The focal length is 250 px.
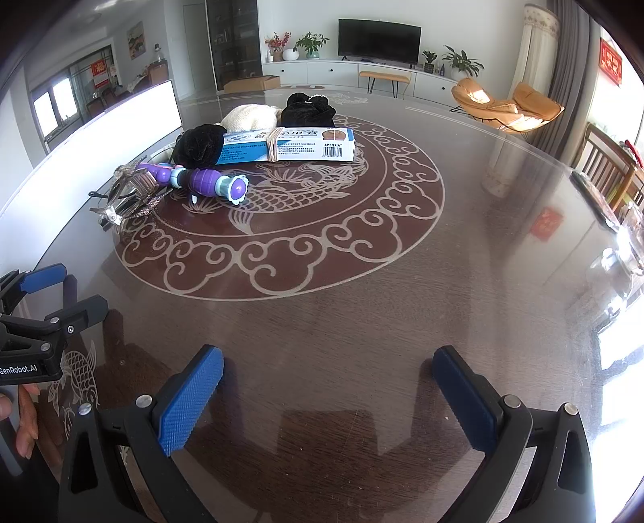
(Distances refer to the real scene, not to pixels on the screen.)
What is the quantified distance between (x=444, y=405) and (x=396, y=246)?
10.1 centimetres

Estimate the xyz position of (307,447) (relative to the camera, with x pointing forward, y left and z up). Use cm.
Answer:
(9.0, 0.8, -7.5)

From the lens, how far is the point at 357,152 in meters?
0.235

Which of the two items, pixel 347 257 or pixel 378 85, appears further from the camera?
pixel 378 85

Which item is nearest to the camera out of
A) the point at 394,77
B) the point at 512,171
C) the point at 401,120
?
the point at 512,171

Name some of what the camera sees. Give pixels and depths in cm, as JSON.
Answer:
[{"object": "purple toy", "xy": [209, 183], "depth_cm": 16.9}, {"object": "blue-and-white box", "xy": [290, 145], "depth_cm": 20.5}]

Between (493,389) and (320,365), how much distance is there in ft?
0.255

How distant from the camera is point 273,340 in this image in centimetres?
12.0

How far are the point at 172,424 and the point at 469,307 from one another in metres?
0.156

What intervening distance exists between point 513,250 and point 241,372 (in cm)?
21.0

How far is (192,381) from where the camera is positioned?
79 mm

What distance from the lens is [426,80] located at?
1768mm

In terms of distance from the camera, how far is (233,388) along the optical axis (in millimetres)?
105

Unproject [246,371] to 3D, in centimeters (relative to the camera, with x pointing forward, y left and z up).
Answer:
(11.1, 3.9, -4.6)

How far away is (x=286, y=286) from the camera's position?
0.140 meters

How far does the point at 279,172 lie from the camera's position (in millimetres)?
211

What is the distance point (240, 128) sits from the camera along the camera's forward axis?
22.4 cm

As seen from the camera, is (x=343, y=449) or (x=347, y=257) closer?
(x=343, y=449)
